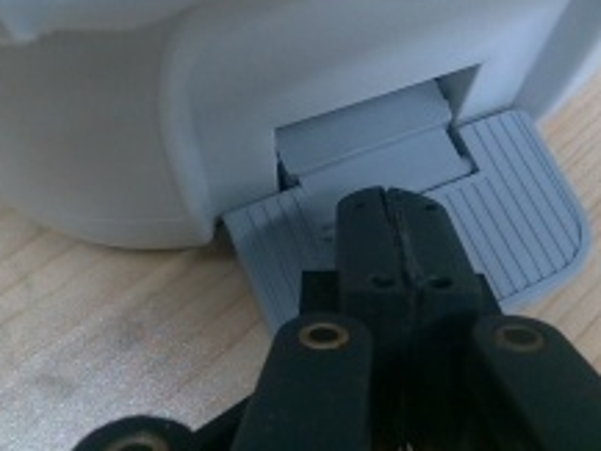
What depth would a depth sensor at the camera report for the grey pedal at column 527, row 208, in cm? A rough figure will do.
12

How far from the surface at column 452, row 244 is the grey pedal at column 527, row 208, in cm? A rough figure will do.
4

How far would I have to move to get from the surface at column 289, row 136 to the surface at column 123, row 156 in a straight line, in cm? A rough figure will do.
3

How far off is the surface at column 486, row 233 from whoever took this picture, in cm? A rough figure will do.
11

